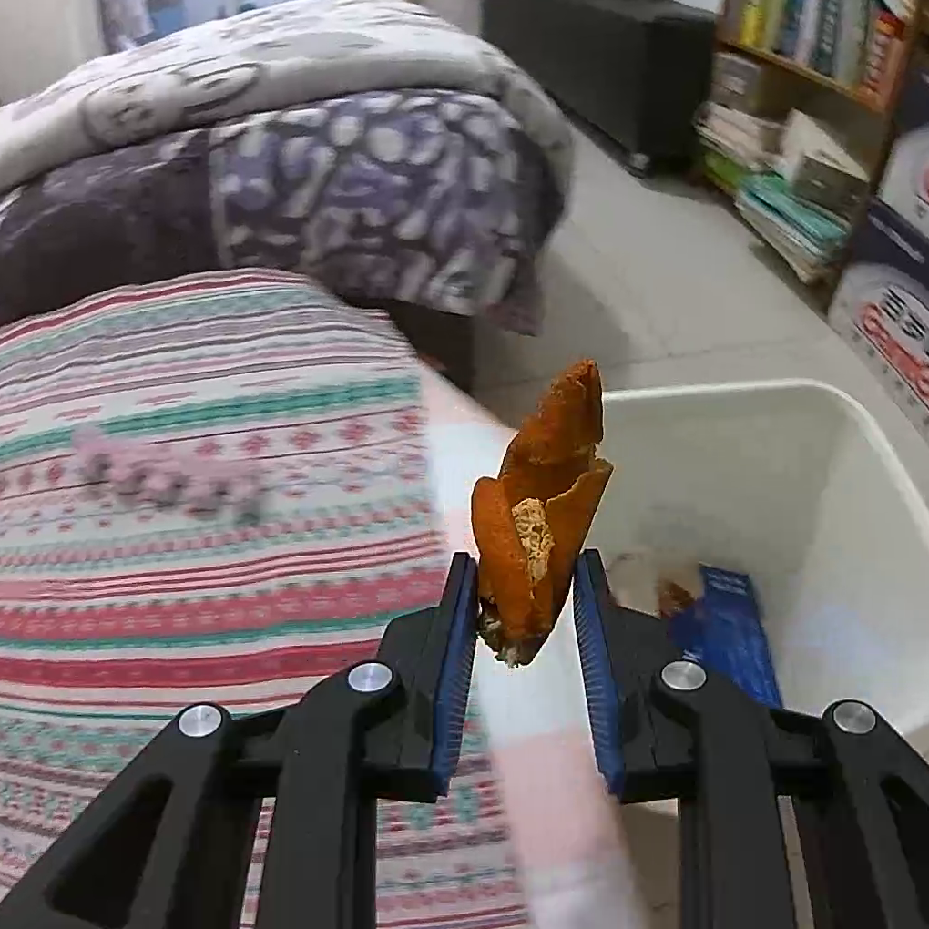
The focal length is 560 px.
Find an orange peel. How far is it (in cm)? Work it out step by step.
Pixel: (542, 505)
Endpoints: (475, 485), (590, 528)
Apparent size = sqrt((590 - 475)**2 + (528 - 485)**2) = 123 px
Physical size ~ 2.6 cm
Depth = focal length * physical size / apparent size = 560 * 2.6 / 123 = 11.8 cm
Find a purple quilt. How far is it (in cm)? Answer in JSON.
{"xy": [264, 178], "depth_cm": 40.0}
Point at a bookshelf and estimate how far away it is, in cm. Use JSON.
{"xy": [811, 14], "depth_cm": 67.8}
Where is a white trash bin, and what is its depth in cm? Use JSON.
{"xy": [915, 505], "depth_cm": 27.0}
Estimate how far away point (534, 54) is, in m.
1.440
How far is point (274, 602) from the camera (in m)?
0.223
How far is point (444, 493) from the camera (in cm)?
26.8
